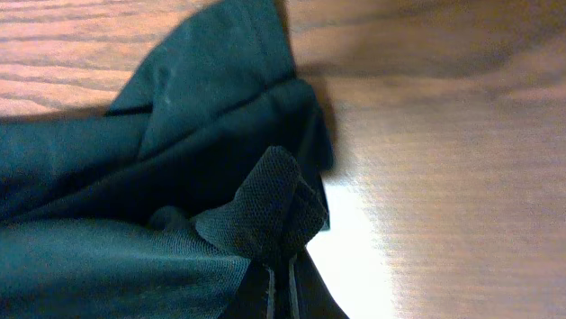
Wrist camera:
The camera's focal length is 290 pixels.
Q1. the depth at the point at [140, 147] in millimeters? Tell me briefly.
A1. The depth is 190 mm.

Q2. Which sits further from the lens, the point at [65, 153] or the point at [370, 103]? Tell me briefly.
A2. The point at [65, 153] is further away.

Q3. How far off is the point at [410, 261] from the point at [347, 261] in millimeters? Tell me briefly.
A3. Estimated: 38 mm.

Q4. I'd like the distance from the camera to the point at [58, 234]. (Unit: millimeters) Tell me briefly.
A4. 192 mm.

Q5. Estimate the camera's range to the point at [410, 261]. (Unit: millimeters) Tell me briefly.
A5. 181 mm, roughly.

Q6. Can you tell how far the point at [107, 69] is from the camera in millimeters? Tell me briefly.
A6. Around 196 mm.

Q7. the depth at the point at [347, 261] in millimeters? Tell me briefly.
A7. 188 mm, roughly.

